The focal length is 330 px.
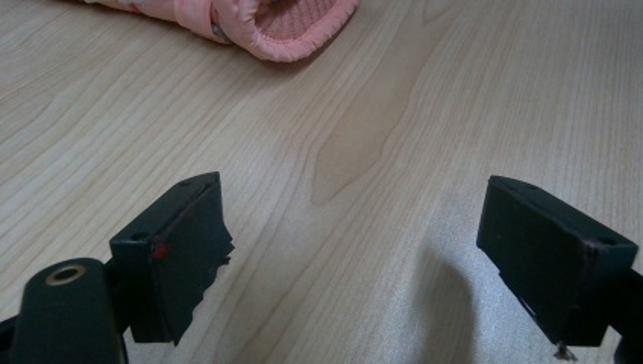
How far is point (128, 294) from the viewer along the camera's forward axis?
2.44 inches

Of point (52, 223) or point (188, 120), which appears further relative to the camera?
point (188, 120)

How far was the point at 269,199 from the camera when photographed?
4.76 inches

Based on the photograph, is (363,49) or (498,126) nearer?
(498,126)

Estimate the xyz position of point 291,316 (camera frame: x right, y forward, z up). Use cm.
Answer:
(-0.9, 9.9, -4.0)

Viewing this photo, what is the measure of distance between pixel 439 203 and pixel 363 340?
0.055 metres

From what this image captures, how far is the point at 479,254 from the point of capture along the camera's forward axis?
110 mm

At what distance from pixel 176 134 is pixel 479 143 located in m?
0.126

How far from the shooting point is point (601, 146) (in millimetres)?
135

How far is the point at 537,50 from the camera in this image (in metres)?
0.168

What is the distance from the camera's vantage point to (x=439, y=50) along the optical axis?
16.7 cm

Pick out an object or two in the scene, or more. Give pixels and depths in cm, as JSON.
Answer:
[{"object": "pink glove cuff", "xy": [284, 26], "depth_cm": 15.7}]

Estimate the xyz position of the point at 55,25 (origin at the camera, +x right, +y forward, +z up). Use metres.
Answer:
(-0.145, 0.178, 0.086)

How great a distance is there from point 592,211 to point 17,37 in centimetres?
27.8

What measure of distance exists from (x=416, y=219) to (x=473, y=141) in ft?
0.151

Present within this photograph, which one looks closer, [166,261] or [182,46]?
[166,261]

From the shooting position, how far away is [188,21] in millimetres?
155

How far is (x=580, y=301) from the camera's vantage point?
63 mm
